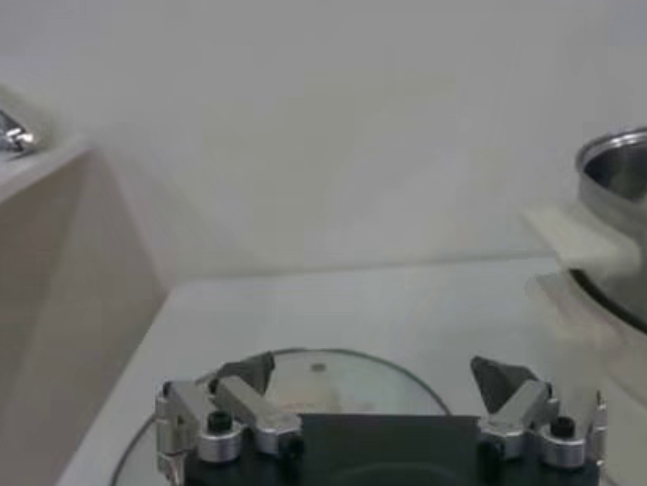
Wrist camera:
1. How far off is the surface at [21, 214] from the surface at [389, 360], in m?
roughly 0.521 meters
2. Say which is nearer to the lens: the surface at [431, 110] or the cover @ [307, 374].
the cover @ [307, 374]
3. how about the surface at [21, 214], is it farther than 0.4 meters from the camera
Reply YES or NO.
YES
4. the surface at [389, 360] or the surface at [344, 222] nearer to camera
the surface at [389, 360]
